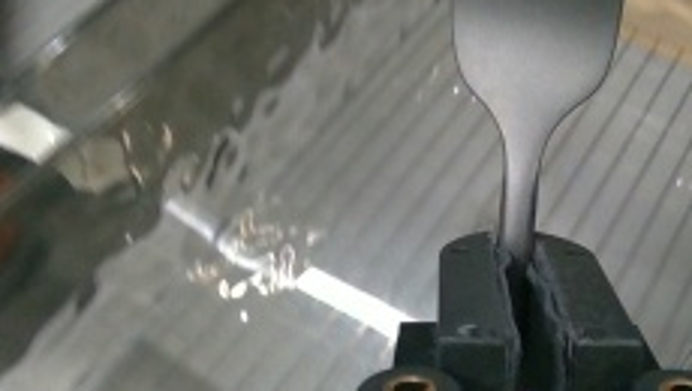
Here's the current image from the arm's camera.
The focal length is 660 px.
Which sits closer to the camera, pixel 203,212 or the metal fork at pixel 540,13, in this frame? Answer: metal fork at pixel 540,13
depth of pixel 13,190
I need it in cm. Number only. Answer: 15.7
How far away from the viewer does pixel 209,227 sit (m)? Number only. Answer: 0.221
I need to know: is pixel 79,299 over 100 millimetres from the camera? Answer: Yes.
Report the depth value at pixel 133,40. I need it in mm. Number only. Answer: 195
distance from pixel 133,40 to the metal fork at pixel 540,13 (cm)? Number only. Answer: 14.2
